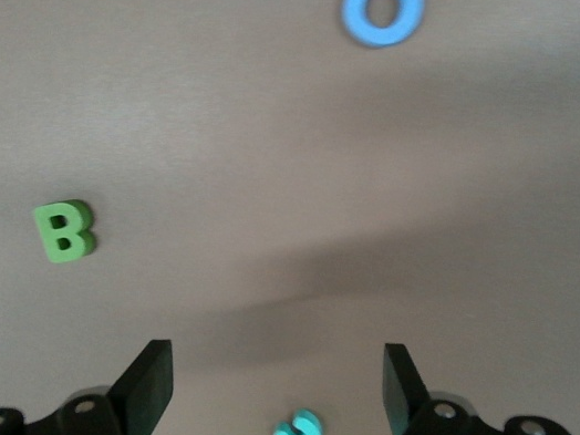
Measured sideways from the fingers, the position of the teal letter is 0.7 cm to the right.
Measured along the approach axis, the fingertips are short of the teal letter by 7.7 cm.
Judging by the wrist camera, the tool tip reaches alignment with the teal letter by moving down.
